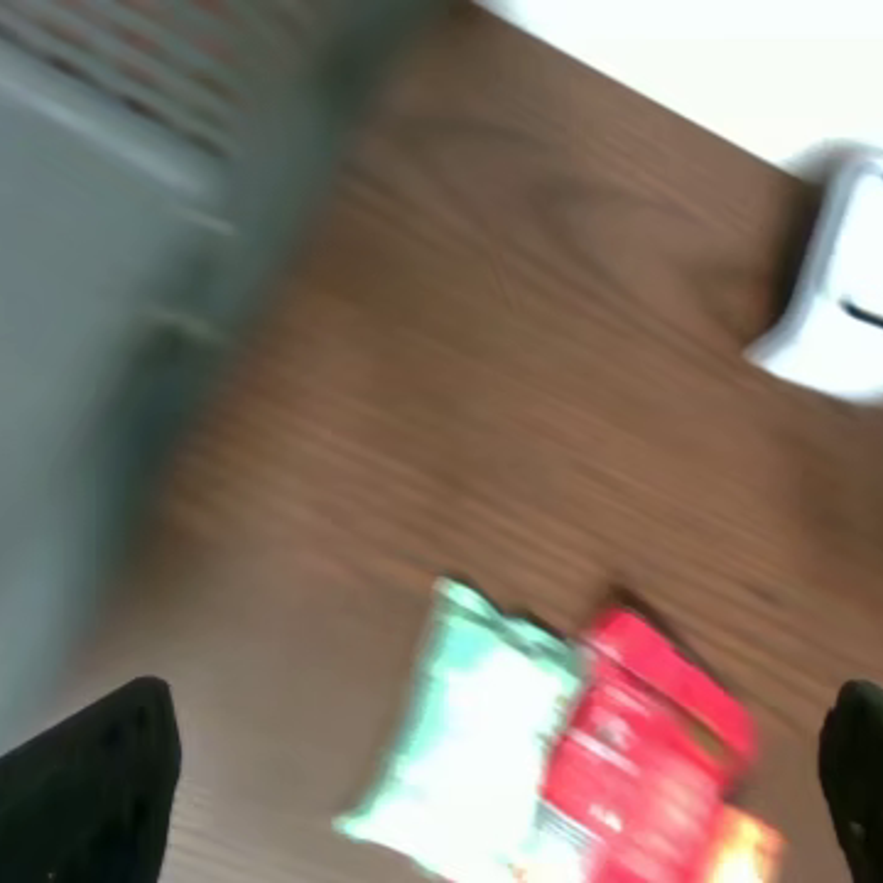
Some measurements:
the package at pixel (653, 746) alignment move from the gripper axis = right: 3.2 in, down: 9.8 in
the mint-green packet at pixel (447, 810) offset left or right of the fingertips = left: 0.9 in
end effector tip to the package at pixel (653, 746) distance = 13.6 in
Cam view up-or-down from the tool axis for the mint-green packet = down
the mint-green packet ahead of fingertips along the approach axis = 7.7 in
